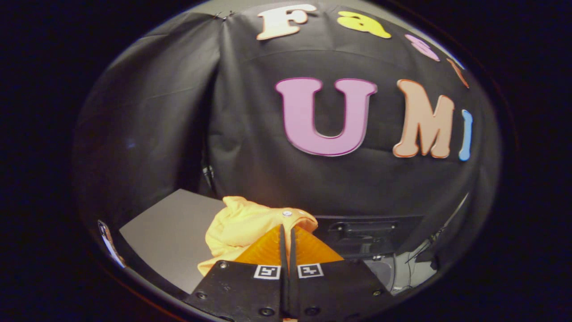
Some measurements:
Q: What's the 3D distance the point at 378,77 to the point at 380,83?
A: The straight-line distance between the point at 378,77 and the point at 380,83 is 3.6 centimetres.
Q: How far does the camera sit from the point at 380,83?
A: Measured from the camera, the point at 380,83 is 40.7 centimetres away.
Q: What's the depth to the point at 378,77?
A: The range from the camera to the point at 378,77 is 39.8 centimetres.
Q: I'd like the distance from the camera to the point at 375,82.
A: The point at 375,82 has a depth from the camera of 41.2 centimetres.
